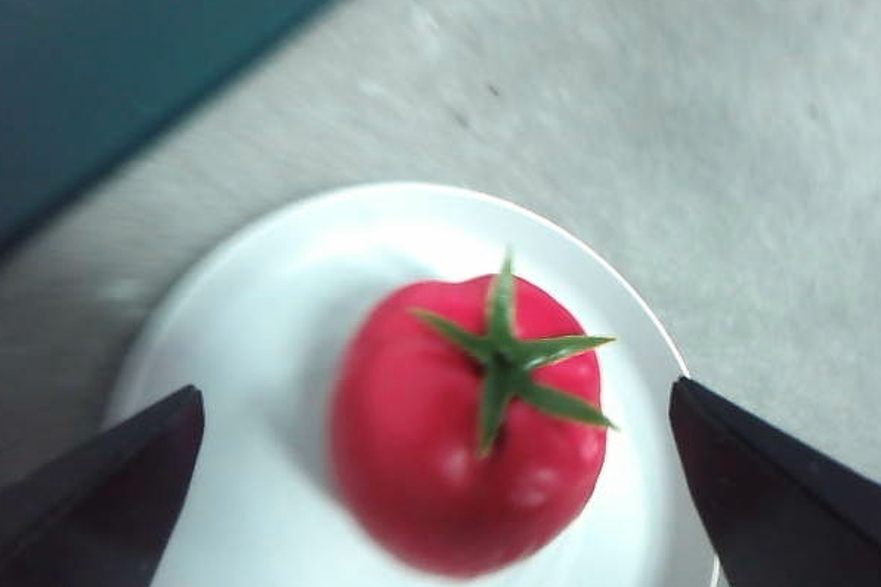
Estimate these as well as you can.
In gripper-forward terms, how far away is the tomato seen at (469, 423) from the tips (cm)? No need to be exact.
3 centimeters more.
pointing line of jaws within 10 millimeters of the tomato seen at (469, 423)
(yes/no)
No
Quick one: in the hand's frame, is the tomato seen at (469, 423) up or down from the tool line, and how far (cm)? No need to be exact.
Move 3 centimeters down.
